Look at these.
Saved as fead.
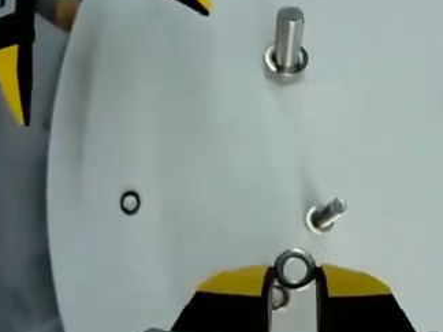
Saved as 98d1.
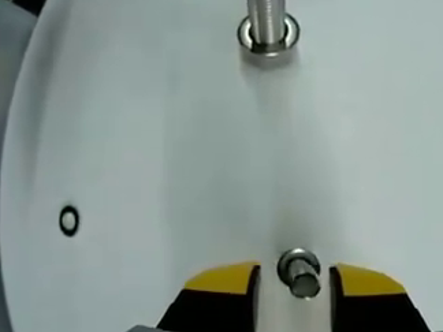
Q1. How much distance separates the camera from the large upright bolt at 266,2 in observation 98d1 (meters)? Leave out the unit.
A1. 0.118

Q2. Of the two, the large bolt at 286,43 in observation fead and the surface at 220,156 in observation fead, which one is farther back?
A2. surface at 220,156 in observation fead

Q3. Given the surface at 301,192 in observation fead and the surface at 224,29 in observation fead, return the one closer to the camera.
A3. surface at 301,192 in observation fead

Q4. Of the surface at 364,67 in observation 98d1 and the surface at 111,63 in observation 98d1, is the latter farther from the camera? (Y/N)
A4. Y

